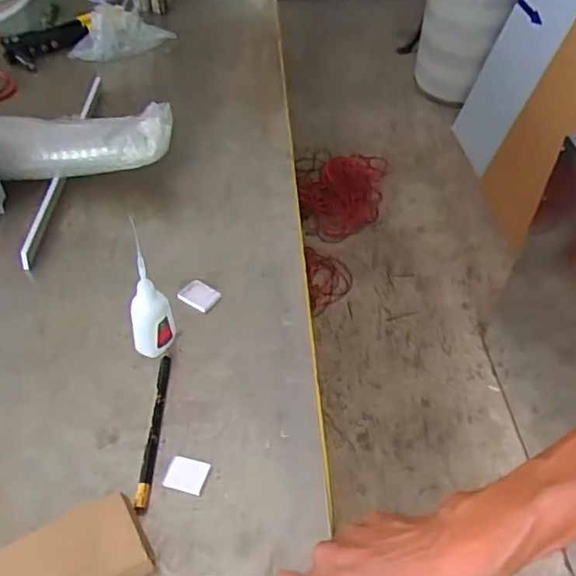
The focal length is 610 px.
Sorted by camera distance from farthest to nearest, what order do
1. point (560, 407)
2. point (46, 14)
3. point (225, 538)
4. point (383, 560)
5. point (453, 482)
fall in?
point (560, 407)
point (453, 482)
point (46, 14)
point (225, 538)
point (383, 560)

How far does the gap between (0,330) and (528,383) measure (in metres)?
1.314

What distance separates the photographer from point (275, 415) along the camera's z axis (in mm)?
532

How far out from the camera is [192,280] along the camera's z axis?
0.639 m

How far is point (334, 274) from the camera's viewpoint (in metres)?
1.727

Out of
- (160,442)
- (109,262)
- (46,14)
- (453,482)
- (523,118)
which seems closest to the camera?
(160,442)

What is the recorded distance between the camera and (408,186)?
203.2 centimetres

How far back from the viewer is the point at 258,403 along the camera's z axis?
21.34 inches

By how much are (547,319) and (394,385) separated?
507 mm

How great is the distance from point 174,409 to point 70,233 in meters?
0.286

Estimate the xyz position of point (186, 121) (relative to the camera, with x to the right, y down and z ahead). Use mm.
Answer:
(-142, -234, 850)

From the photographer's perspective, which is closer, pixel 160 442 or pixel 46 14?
pixel 160 442

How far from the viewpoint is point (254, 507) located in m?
0.474

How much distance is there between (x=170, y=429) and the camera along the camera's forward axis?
516mm

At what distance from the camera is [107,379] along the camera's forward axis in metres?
0.550

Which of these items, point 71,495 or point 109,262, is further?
point 109,262

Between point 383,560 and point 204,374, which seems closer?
point 383,560

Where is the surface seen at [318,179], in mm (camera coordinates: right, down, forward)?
(101, -360, 2019)

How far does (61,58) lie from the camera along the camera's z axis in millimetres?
971

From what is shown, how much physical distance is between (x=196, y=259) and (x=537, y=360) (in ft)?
3.964

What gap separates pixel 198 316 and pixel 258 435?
152 millimetres

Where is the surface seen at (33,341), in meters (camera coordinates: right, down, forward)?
(-0.243, 0.051, 0.578)

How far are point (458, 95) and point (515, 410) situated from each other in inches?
58.97
